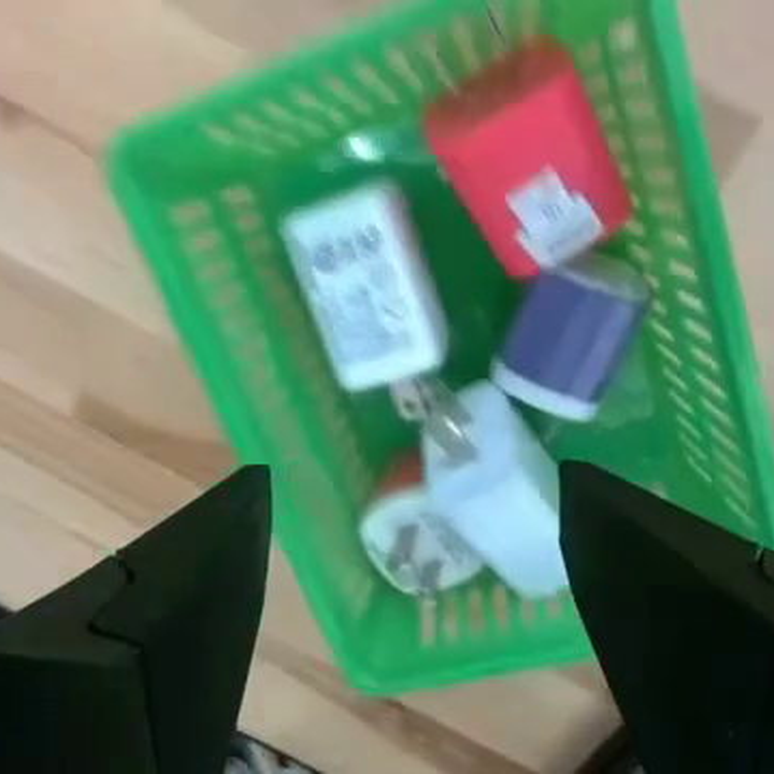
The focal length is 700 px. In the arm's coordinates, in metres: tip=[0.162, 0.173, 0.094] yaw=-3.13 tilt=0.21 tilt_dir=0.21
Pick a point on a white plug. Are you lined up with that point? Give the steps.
White plug: at (486, 499)
Going straight down, the gripper lands at: (472, 311)
Error right in the image ≈ 0.009 m
Error up in the image ≈ -0.036 m
Image right, in the arm's axes = (cos(yaw), sin(yaw)) = (cos(-3.13), sin(-3.13)) = (-1.000, -0.012)
Image up, in the arm's axes = (-sin(yaw), cos(yaw)) = (0.012, -1.000)
Move = error right × image right + error up × image up = 0.009 × (-1.000, -0.012) + (-0.036) × (0.012, -1.000) = (-0.009, 0.036) m
Target = tip + move = (0.162, 0.173) + (-0.009, 0.036) = (0.153, 0.209) m
Distance to move = √((-0.009)² + 0.036²) = 0.037 m
Lined up (within 0.02 m)? 0.037 ≥ 0.02, so no
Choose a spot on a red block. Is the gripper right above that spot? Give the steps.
Red block: at (534, 142)
Going straight down, the gripper lands at: (472, 311)
Error right in the image ≈ 0.012 m
Error up in the image ≈ 0.049 m
Image right, in the arm's axes = (cos(yaw), sin(yaw)) = (cos(-3.13), sin(-3.13)) = (-1.000, -0.012)
Image up, in the arm's axes = (-sin(yaw), cos(yaw)) = (0.012, -1.000)
Move = error right × image right + error up × image up = 0.012 × (-1.000, -0.012) + 0.049 × (0.012, -1.000) = (-0.011, -0.049) m
Target = tip + move = (0.162, 0.173) + (-0.011, -0.049) = (0.151, 0.124) m
Distance to move = √((-0.011)² + (-0.049)²) = 0.050 m
Lined up (within 0.02 m)? 0.050 ≥ 0.02, so no
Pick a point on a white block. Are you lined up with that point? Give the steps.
White block: at (366, 280)
Going straight down, the gripper lands at: (472, 311)
Error right in the image ≈ -0.023 m
Error up in the image ≈ 0.017 m
Image right, in the arm's axes = (cos(yaw), sin(yaw)) = (cos(-3.13), sin(-3.13)) = (-1.000, -0.012)
Image up, in the arm's axes = (-sin(yaw), cos(yaw)) = (0.012, -1.000)
Move = error right × image right + error up × image up = -0.023 × (-1.000, -0.012) + 0.017 × (0.012, -1.000) = (0.023, -0.017) m
Target = tip + move = (0.162, 0.173) + (0.023, -0.017) = (0.185, 0.156) m
Distance to move = √(0.023² + (-0.017)²) = 0.029 m
Lined up (within 0.02 m)? 0.029 ≥ 0.02, so no
